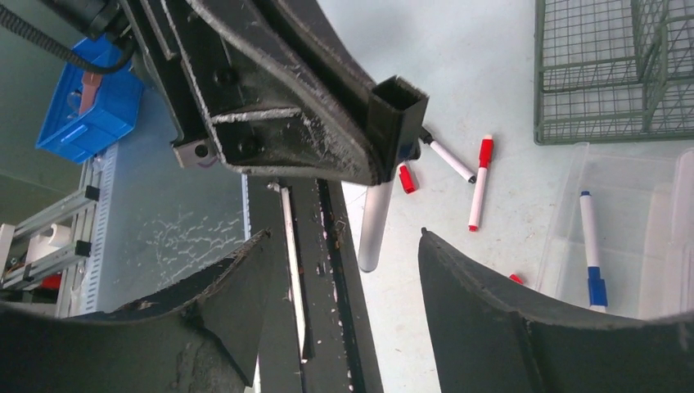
Operator: If the robot grabbed at the view's centre and missed the red marker at (488, 142), which way should the next attempt move, right or left?
A: left B: right
Robot: B
Operator: Does a push to the left in the image carry the blue marker at (596, 282) toward or away from the red marker at (488, 142)?
A: away from B: toward
Robot: B
Operator: Turn this photo upside down. Is the gripper then to the left or right of the blue marker at (596, 282)?
A: right B: left
Robot: A
